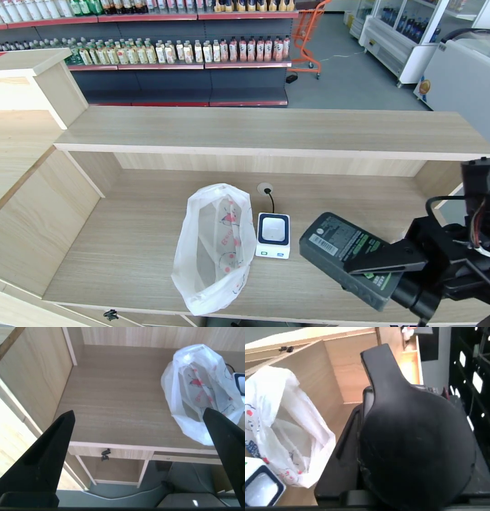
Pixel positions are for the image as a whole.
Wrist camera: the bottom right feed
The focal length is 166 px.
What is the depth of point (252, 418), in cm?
35.7
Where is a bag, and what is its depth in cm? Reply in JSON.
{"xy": [285, 424], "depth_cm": 49.6}
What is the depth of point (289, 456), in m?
0.426
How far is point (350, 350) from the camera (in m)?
0.743
